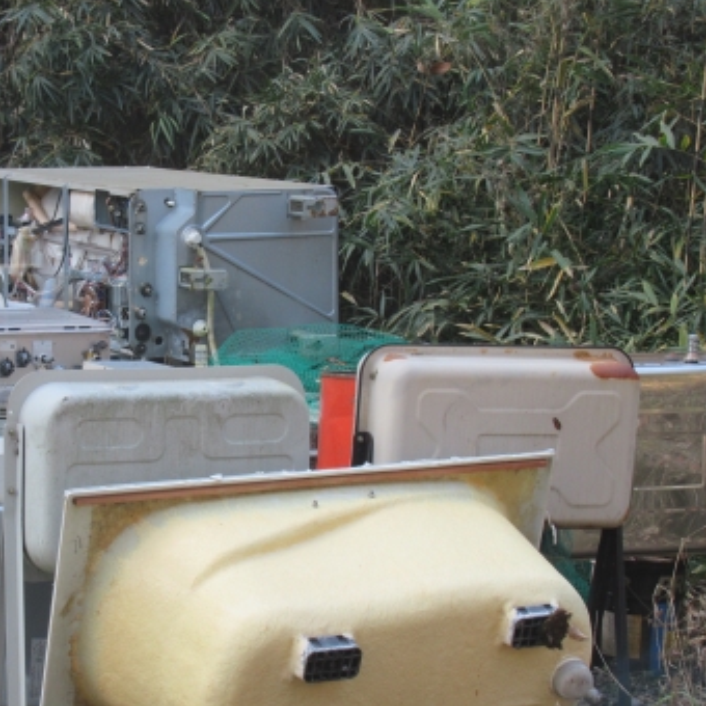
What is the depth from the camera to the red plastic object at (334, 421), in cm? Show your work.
Edge pixels: (339, 372), (334, 468)
Actual size across the view ≈ 29.2 cm
Size in the image = √((339 − 334)² + (468 − 372)²) = 96 px
Focal length ≈ 1760 px
Depth = focal length × actual size ÷ size in the image = 1760 × 29.2 ÷ 96 = 535.3 cm
